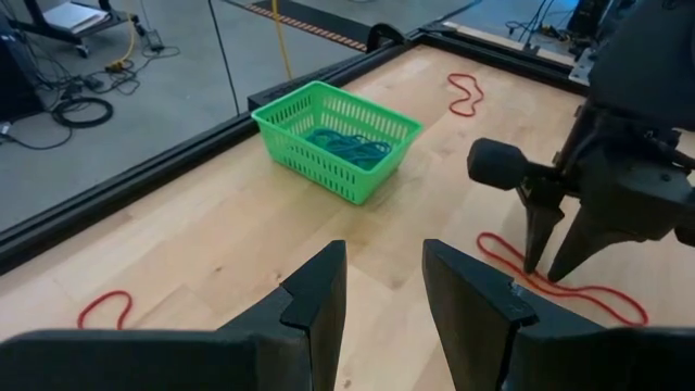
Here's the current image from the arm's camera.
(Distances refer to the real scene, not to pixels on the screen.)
Find the distance between pixel (151, 58) and pixel (454, 201). A rough figure will do. Tell me briefly. -> Best guess: 2672 millimetres.
Give me the depth of pixel (550, 183). A rough figure will do. Tell me briefly. -> Maybe 276 millimetres.
Work out how far pixel (554, 16) is from pixel (641, 205). A rough figure will do. Tell me briefly. -> Close to 4381 millimetres.
Where along the depth axis is pixel (629, 273), counting from the camera? A rough figure will do. Tell me briefly. -> Approximately 327 millimetres.
Not the pixel distance, the real one: how far is pixel (629, 273) from pixel (550, 183)? A rough figure will do. Tell me briefly. -> 143 millimetres
